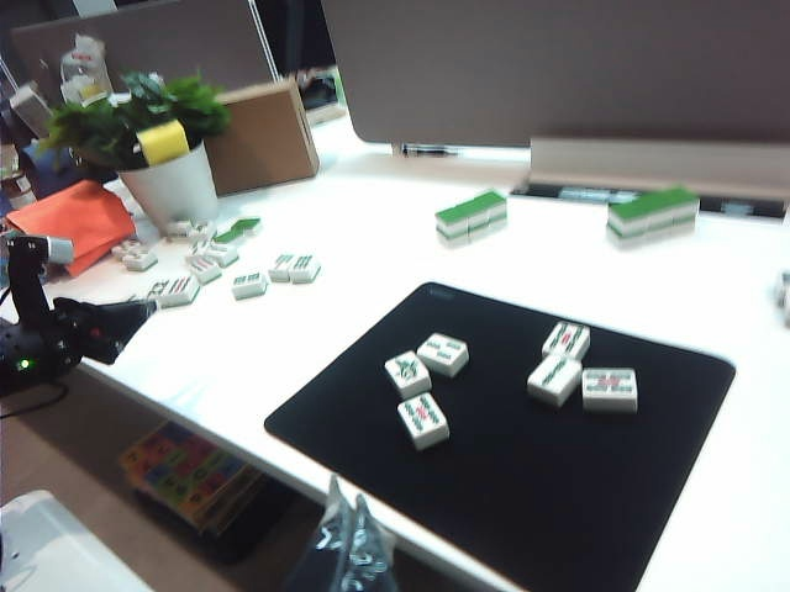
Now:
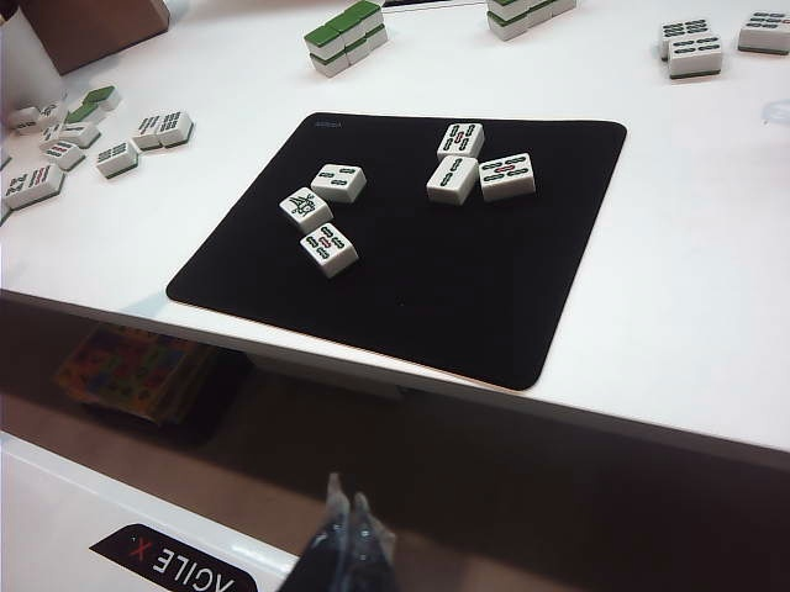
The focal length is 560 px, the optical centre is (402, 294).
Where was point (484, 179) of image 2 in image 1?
[586, 388]
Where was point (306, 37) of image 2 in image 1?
[437, 214]
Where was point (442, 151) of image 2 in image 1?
[547, 348]
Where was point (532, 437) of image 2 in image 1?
out of view
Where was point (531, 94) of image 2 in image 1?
[641, 309]
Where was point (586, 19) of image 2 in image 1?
[704, 245]
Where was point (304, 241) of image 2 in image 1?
[401, 406]
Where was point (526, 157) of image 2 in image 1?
[632, 375]
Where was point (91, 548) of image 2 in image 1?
out of view
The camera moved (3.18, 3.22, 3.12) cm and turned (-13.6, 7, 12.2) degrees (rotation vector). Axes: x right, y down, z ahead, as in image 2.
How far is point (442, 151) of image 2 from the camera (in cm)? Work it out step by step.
Match in image 1: (547, 348)
Lens distortion: small
Without the rotation = (547, 348) rotated by (13.6, -7, -12.2) degrees = (471, 191)
Parallax in y = 191 - 151 = 40 px
Pixels from centre = 191 - 294 = -103 px
Depth = (focal length · move down - pixels from centre · move ahead) / parallax = (560 · 3.22 - (-103) · 3.12) / 40 = (1803.2 - (-321.36)) / 40 = 2124.56 / 40 = 53.1 cm
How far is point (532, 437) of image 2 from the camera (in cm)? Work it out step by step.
Match in image 1: out of view, so can't triangulate
Depth by eye ≈ 114.5 cm
